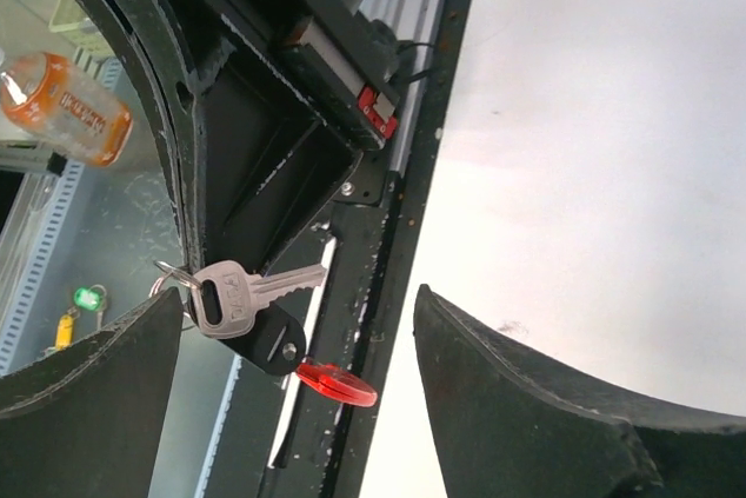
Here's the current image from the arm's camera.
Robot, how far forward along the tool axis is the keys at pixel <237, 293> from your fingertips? 0.6 inches
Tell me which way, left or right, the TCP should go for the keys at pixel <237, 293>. left
